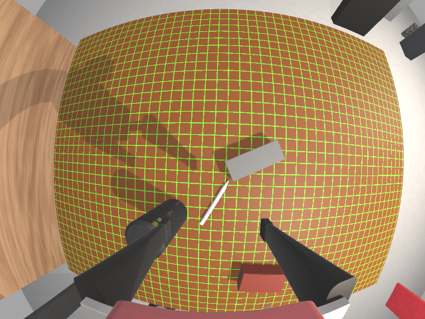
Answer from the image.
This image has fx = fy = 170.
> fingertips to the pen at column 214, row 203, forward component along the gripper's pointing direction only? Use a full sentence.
The approach depth from the fingertips to the pen at column 214, row 203 is about 13.9 centimetres.
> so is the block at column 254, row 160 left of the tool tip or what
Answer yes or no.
no
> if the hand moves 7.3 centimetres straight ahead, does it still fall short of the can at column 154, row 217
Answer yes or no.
no
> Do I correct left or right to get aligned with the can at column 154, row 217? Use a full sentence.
In the photo, the can at column 154, row 217 is found to the left of the gripper.
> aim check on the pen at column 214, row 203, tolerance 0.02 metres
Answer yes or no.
yes
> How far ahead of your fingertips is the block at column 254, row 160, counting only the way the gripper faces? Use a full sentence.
Only counting the approach direction, the block at column 254, row 160 is forward of the fingertip plane by 10.6 centimetres.
